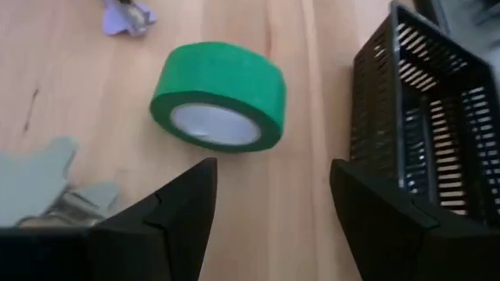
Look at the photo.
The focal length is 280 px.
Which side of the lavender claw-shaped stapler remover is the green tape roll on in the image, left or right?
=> Right
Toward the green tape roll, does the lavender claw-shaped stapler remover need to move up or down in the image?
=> Down
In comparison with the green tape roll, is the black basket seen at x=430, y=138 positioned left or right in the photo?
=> Right
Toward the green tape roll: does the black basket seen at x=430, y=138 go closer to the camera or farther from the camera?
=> Closer
